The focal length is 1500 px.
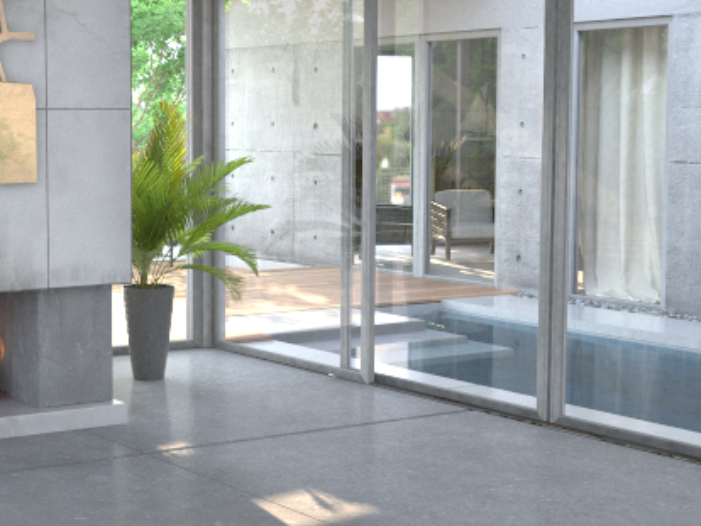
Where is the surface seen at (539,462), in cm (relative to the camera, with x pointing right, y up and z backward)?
(90, -96, -740)

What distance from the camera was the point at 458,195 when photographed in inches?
349

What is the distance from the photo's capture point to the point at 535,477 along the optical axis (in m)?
7.09

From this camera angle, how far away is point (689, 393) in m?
7.60

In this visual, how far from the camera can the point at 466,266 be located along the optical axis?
883cm

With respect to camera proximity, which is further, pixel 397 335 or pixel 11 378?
pixel 397 335

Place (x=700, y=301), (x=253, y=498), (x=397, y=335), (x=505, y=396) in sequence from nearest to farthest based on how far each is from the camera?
(x=253, y=498) < (x=700, y=301) < (x=505, y=396) < (x=397, y=335)

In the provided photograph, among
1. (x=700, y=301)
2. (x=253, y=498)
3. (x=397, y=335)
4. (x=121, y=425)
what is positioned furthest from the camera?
(x=397, y=335)

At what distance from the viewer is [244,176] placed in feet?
34.3

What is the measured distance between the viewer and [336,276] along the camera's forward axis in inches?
381

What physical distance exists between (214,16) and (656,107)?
3.98 meters

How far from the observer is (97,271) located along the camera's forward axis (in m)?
7.93

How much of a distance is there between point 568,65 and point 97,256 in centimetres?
268

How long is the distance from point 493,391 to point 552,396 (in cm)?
47

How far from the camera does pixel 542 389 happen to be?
8385mm

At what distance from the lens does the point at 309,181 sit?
986cm

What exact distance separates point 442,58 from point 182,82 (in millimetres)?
2453

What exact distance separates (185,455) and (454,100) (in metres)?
2.77

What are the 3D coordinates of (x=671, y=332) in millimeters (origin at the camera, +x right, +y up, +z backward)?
(1568, -343, -7670)

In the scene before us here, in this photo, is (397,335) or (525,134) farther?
(397,335)

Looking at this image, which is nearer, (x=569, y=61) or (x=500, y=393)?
(x=569, y=61)

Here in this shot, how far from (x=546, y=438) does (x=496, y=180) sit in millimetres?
1530

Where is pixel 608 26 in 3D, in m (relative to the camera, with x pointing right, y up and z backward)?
(1.30, 1.21, -7.89)
